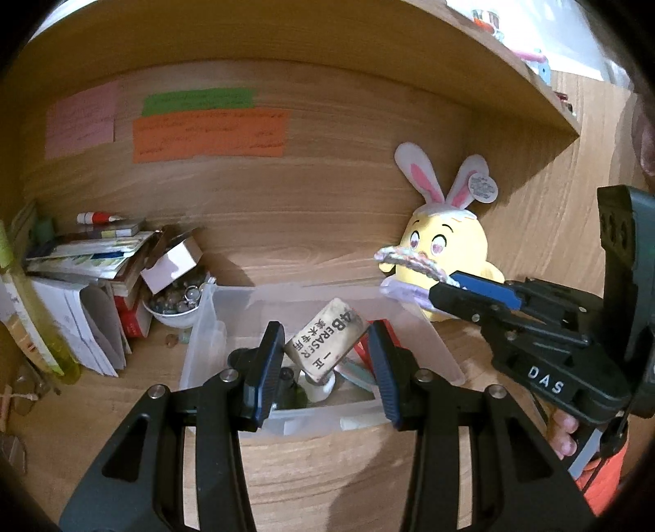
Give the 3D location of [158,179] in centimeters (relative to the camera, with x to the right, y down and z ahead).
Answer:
(-21.9, -11.1, 26.0)

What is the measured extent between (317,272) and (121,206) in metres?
0.327

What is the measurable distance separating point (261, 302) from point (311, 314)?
6.7cm

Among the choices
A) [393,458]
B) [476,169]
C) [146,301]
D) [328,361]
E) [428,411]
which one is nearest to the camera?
[428,411]

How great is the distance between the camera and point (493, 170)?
0.321 metres

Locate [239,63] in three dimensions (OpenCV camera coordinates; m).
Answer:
(-0.106, -0.242, 0.216)

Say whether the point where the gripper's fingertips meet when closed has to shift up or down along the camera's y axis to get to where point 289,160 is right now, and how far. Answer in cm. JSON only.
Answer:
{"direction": "up", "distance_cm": 17.2}

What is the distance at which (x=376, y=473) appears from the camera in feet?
0.576

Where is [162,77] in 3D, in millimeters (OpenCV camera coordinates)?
(-200, -227, 191)

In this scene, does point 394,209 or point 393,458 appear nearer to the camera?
point 393,458

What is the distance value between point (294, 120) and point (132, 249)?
0.245 metres

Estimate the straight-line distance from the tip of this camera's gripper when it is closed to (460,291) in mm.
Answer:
85

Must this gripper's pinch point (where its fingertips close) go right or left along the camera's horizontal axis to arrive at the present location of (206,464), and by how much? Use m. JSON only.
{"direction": "left", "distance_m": 0.029}

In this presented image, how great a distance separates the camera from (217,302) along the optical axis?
277 millimetres

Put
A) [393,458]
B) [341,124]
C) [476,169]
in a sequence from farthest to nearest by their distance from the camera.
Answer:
[476,169]
[341,124]
[393,458]

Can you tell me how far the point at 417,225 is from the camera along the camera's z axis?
0.350 metres

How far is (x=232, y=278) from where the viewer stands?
1.213 ft

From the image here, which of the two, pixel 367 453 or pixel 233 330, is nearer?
pixel 367 453

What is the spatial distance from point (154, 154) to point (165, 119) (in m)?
0.046

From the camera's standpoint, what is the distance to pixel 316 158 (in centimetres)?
31.9

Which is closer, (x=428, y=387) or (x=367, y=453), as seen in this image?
(x=428, y=387)

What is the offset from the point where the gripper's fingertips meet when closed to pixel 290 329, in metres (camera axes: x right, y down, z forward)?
(-0.049, 0.052, 0.197)

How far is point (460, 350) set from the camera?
32.8cm

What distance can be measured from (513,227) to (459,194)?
101 mm

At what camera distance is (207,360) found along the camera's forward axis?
0.755 feet

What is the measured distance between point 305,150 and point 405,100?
171 millimetres

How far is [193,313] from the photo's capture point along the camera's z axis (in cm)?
26.6
